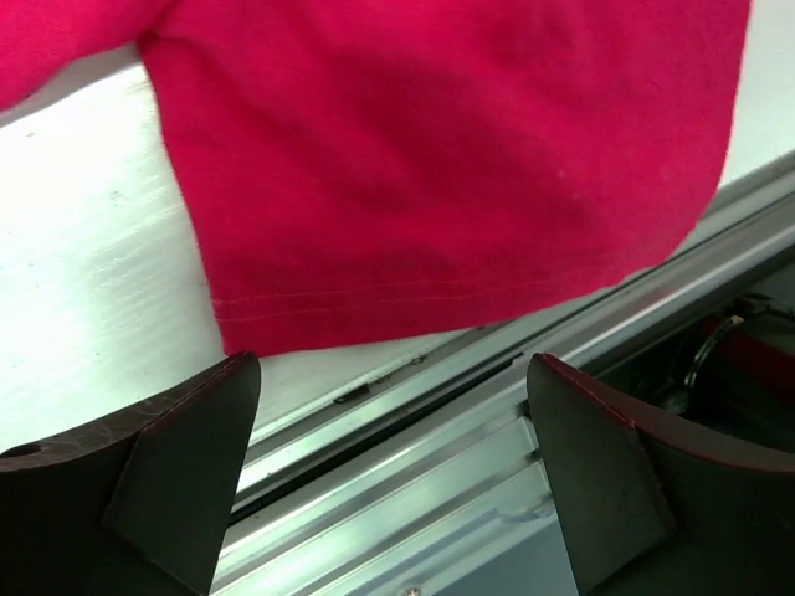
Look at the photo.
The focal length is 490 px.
[request] In the camera's view, shifting the gripper which way, left or right, would narrow the sideways gap to the pink sleeve at pixel column 45, row 34?
[A] left [B] right
[reply] A
[request] To slide the pink sleeve at pixel column 45, row 34 away from the centre of the photo, which side of it should I push, left or right?
[A] right [B] left
[reply] A
